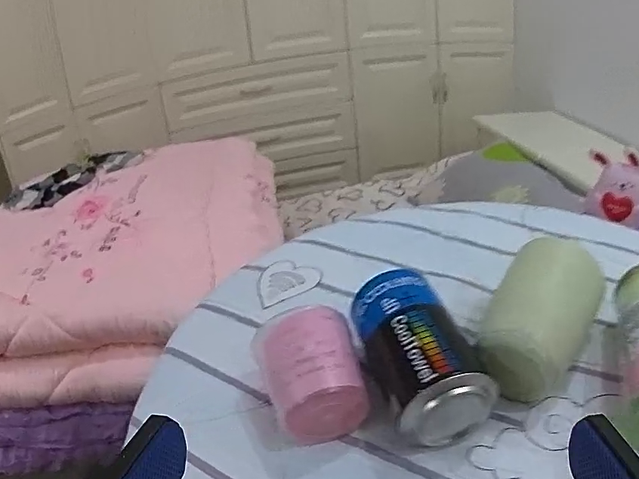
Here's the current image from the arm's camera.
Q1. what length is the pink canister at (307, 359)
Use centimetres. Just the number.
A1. 8.7

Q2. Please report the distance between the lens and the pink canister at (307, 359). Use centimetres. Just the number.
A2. 27.9

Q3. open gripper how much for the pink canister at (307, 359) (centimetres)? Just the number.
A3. 5.9

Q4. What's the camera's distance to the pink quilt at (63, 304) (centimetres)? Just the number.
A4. 70.6

